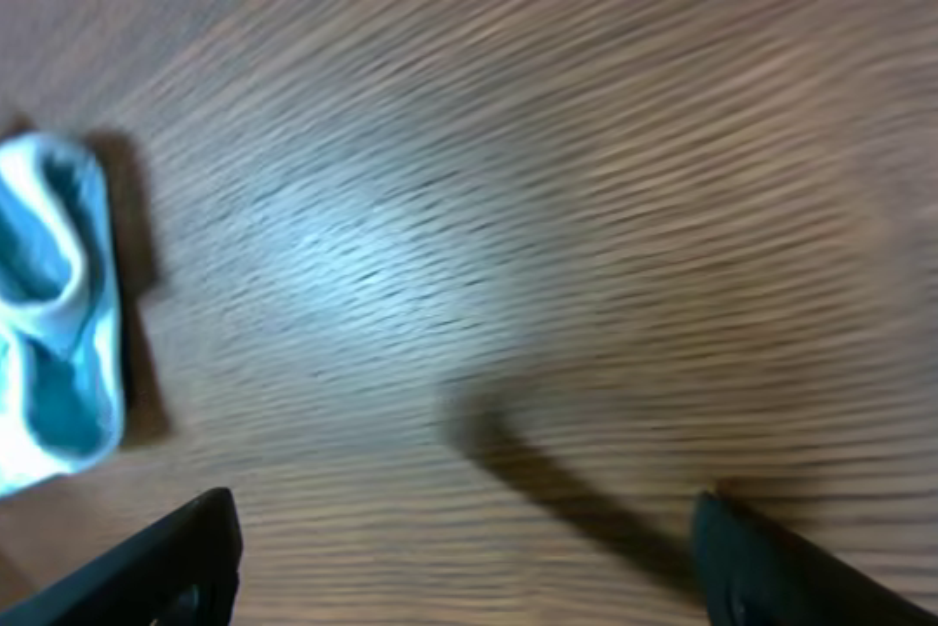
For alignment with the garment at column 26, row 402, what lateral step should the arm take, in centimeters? About 12.4 cm to the left.
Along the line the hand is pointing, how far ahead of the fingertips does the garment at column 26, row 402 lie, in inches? That'd be 2.2 in.
